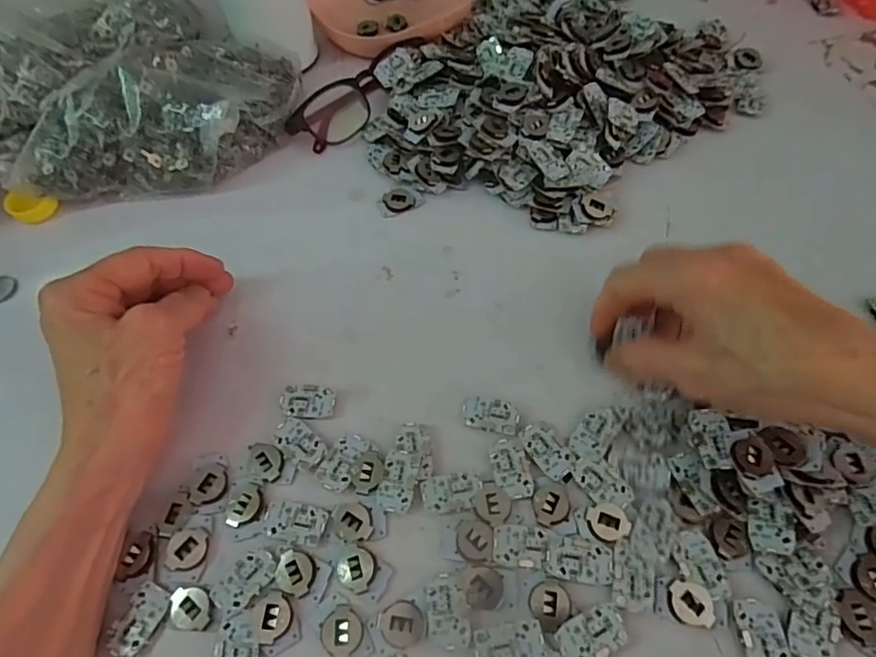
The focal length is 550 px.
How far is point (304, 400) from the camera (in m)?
0.29
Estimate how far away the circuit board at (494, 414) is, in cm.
28.5
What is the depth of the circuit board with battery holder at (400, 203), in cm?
36.9
